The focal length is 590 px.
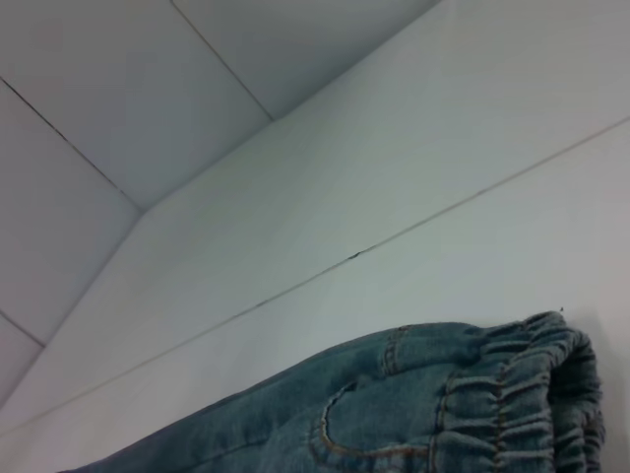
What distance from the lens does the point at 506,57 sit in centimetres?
59.2

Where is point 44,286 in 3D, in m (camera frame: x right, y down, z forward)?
(-0.482, 0.084, 1.051)

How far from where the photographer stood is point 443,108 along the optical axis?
60.6cm

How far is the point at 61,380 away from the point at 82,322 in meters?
0.175

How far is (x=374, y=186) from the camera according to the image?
0.578 m

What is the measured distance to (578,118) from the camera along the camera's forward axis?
16.74 inches

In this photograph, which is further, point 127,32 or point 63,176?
point 63,176

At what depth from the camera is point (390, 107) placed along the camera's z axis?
718 mm

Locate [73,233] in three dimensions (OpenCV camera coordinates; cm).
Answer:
(-46.7, -1.0, 113.5)

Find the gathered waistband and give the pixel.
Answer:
[512, 404]

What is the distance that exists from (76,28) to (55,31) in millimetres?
42

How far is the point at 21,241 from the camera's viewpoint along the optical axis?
1.046m

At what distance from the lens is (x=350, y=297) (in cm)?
45.5

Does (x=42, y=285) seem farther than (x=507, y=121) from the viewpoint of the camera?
Yes

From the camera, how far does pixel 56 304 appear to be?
3.459 feet

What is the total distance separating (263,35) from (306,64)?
8.5 cm

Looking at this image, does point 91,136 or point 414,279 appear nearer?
point 414,279

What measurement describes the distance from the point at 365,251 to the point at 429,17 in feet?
1.785
